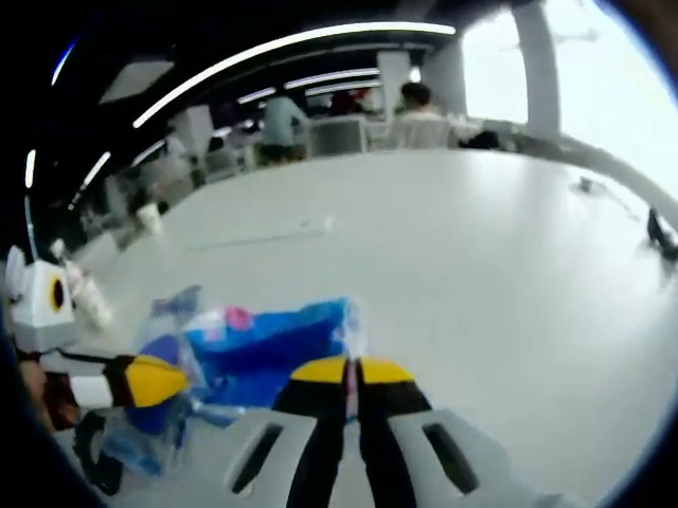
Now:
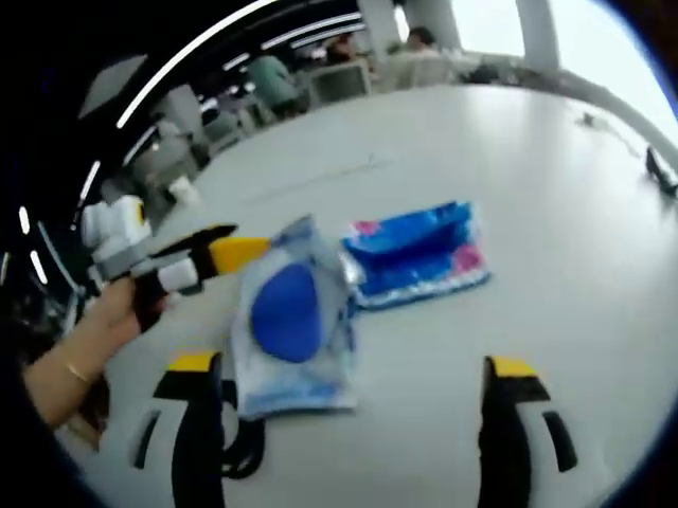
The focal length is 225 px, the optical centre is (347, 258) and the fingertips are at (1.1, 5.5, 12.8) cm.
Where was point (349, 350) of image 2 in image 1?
[175, 446]
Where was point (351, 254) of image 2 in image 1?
[193, 351]
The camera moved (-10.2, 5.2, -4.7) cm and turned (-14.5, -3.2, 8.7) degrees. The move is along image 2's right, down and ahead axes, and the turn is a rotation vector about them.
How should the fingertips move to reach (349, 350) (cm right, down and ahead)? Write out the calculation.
Same point in image 1: (175, 446)
Lens distortion: too large to triangulate
Depth by eye: about 17.4 cm
Right of the camera: about 0.1 cm
Down from the camera: about 7.6 cm
From the fingertips = (right, down, depth) - fingertips = (0.1, 7.6, 17.4) - (1.1, 5.5, 12.8) = (-1.0, 2.1, 4.6) cm
Between the fingers? no
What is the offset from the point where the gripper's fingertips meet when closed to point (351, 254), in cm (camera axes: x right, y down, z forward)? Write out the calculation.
Same point in image 1: (193, 351)
Lens distortion: too large to triangulate
Depth by eye: about 20.2 cm
Right of the camera = (x - centre x) * depth / focal length = (351 - 347) * 20.2 / 225 = 0.4 cm
Down from the camera = (y - centre y) * depth / focal length = (254 - 258) * 20.2 / 225 = -0.4 cm
From the fingertips = (right, down, depth) - fingertips = (0.4, -0.4, 20.2) - (1.1, 5.5, 12.8) = (-0.7, -5.9, 7.4) cm
Between the fingers? no
